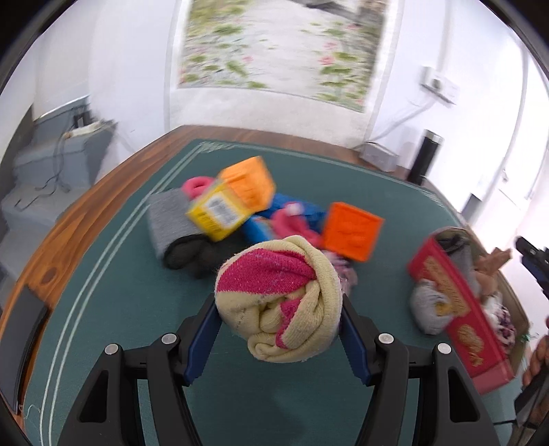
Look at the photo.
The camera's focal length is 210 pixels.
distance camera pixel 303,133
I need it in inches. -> 25.9 inches
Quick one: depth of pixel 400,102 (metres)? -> 0.534 metres
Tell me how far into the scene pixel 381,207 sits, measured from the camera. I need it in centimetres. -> 37.8 centimetres
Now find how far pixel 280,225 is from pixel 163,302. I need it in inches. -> 5.4 inches
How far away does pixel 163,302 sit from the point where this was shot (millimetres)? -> 171 millimetres
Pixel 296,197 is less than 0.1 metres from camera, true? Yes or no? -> no
